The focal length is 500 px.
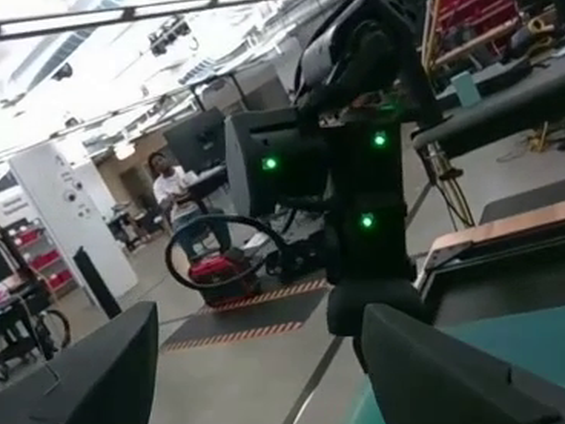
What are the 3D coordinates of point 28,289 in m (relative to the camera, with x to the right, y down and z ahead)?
(-1.557, 0.473, 2.853)

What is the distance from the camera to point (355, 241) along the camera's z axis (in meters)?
0.372

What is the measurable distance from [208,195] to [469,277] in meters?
3.439

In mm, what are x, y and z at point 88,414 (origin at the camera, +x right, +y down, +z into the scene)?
(-25, 26, 60)

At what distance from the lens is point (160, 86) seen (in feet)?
15.939

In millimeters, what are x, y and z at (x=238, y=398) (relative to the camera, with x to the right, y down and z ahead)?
(-215, 905, 2362)

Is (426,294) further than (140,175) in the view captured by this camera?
No

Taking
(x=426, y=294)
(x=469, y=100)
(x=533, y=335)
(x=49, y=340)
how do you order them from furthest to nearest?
(x=49, y=340)
(x=469, y=100)
(x=426, y=294)
(x=533, y=335)

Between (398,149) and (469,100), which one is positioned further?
(469,100)

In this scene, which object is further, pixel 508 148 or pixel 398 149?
pixel 508 148

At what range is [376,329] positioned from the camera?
10.0 cm

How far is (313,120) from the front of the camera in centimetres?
36.6

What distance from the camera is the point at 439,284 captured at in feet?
2.273

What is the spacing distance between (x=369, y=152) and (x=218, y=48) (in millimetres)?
4853

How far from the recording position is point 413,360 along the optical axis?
8.6 cm

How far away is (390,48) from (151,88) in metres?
4.815

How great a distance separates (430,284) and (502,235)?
13.1 centimetres

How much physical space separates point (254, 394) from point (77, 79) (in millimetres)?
3596

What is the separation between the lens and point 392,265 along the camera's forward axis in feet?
1.233

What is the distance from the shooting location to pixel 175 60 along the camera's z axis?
484.3 cm

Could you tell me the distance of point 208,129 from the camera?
13.622ft

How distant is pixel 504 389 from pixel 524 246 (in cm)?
65.6

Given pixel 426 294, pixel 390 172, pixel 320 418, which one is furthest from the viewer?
pixel 320 418
